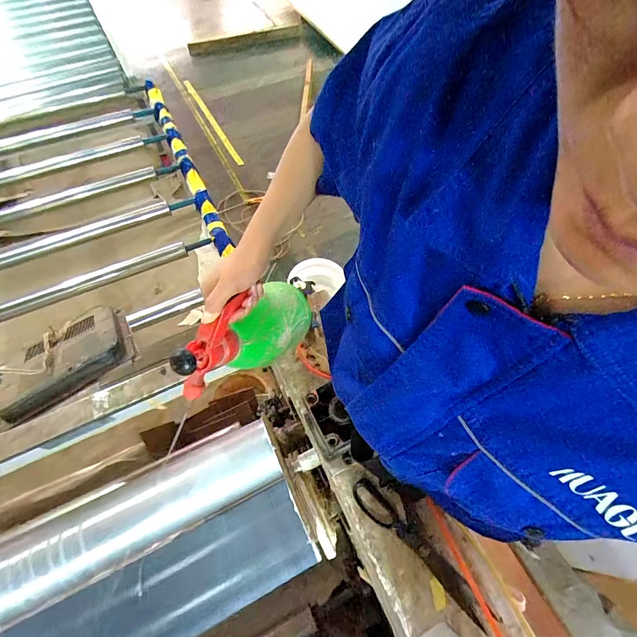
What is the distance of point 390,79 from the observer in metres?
0.25

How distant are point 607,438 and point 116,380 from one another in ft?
2.85

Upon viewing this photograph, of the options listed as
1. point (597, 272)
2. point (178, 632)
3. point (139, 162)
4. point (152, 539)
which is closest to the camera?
point (597, 272)

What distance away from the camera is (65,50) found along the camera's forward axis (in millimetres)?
1957

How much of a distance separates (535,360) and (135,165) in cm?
287.5

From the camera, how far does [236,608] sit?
698 millimetres

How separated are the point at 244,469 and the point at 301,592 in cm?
48.5

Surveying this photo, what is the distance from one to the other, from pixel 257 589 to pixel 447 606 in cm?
38.0

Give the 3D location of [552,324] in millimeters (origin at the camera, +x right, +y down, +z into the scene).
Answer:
(124, 3, 185)

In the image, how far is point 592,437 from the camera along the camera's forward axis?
19.9cm

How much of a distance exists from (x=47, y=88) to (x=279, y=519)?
8.134ft

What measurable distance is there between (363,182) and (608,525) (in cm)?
28.8

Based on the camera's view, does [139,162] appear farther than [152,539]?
Yes

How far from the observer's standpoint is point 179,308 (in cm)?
124.7

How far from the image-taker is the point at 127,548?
0.75 m

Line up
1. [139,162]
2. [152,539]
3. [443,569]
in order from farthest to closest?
[139,162], [152,539], [443,569]

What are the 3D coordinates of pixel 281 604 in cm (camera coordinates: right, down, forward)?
(-10.3, 80.5, 98.1)

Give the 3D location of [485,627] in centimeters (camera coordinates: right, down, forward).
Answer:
(25.9, 47.9, 54.0)

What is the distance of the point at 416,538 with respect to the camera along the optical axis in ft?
1.96

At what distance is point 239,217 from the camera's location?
254.5 centimetres

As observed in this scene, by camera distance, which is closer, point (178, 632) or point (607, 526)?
point (607, 526)

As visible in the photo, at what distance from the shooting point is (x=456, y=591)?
56.3cm

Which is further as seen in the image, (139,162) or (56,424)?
(139,162)
